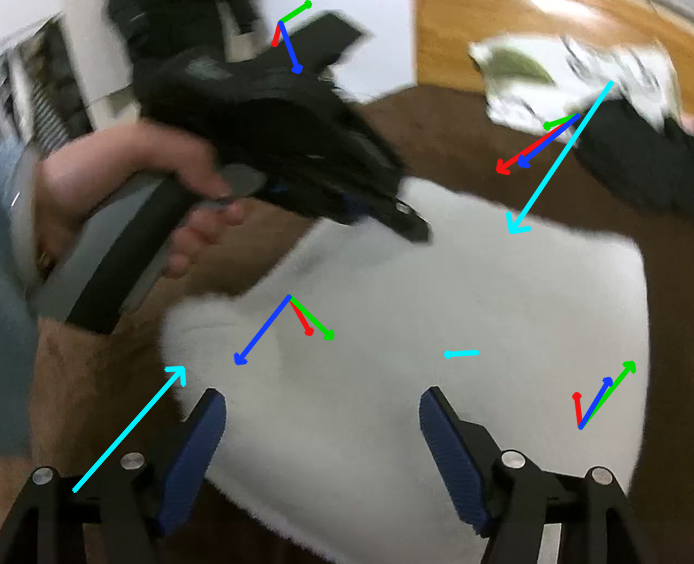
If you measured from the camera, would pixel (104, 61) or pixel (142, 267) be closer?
Pixel (142, 267) is the nearer one.
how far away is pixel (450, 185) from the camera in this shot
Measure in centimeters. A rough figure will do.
It's roughly 44 cm from the lens.
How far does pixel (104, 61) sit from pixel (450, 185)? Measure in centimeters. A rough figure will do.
My estimate is 130 cm.
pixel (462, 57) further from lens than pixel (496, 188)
Yes
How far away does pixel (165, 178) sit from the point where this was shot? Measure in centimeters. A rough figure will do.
The depth is 13 cm.
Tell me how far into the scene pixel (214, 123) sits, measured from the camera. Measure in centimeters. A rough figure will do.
Roughly 12 cm from the viewpoint.
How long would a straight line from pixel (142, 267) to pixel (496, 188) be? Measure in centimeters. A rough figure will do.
~45 cm
